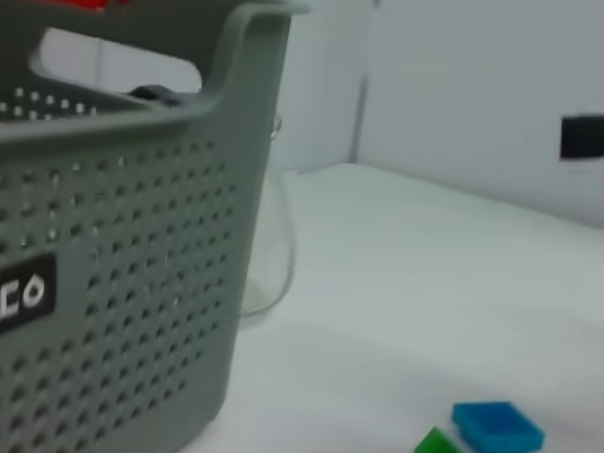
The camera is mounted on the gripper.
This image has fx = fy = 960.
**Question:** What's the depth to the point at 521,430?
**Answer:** 458mm

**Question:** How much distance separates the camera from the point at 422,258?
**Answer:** 732mm

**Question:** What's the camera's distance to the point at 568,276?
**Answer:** 740mm

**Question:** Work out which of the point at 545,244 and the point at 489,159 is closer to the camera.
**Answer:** the point at 545,244

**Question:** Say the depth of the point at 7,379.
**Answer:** 299mm

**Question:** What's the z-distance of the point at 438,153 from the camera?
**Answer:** 970mm

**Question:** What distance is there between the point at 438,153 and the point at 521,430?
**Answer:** 541mm

